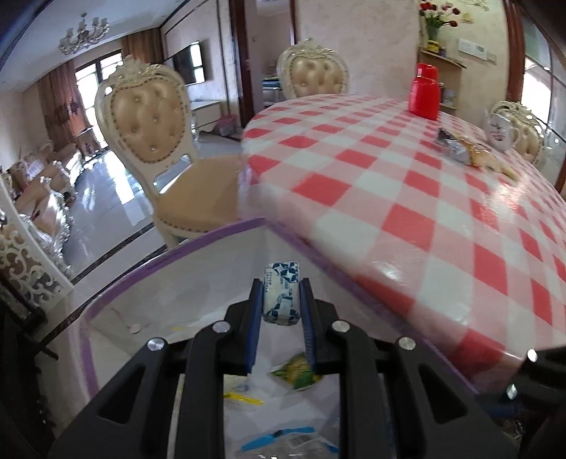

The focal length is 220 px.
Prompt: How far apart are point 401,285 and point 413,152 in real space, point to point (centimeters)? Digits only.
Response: 32.8

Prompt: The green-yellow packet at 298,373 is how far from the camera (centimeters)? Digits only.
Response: 20.5

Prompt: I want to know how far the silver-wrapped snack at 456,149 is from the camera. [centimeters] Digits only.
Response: 32.2

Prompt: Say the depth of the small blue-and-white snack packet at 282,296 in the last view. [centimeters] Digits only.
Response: 11.6

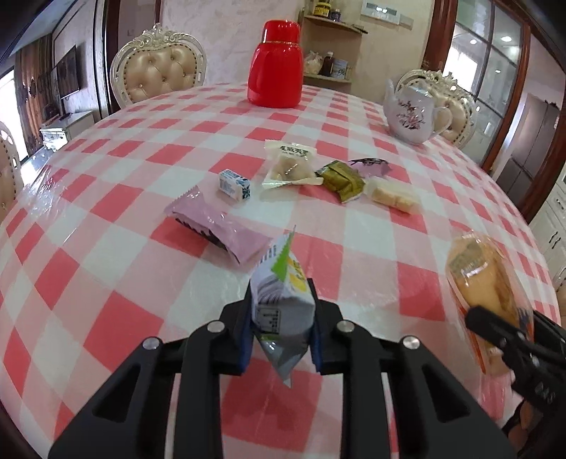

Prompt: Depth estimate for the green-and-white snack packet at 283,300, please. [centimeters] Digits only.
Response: 7.8

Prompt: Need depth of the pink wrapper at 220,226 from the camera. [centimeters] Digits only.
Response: 15.9

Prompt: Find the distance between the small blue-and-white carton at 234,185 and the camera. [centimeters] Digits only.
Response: 20.4

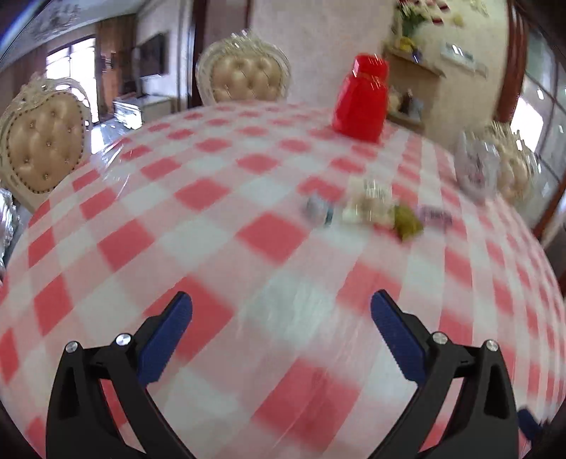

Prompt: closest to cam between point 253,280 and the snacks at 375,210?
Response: point 253,280

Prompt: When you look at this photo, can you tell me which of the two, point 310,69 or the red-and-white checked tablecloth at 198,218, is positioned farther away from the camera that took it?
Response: point 310,69

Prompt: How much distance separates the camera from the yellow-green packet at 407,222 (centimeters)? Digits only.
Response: 23.9

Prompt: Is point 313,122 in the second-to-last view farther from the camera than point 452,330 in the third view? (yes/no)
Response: Yes

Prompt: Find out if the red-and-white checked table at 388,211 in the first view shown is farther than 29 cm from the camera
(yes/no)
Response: No

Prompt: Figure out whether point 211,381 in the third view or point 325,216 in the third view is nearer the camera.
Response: point 211,381 in the third view

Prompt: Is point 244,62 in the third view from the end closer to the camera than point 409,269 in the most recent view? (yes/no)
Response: No

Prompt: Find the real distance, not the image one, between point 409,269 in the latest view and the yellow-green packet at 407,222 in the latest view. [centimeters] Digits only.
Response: 6.3

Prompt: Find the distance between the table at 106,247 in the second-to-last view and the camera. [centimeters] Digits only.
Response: 15.4

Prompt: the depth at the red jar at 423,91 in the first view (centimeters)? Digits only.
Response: 57.0

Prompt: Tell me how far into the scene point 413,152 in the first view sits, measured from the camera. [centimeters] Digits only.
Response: 35.4

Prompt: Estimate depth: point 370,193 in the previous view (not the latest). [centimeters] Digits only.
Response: 24.7

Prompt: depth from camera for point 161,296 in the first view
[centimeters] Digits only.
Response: 21.4

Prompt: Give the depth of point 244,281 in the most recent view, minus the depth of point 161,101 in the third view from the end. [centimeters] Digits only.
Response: -56.0

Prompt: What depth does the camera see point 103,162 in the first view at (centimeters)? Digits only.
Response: 280.6

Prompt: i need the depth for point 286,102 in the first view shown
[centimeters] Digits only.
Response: 68.3

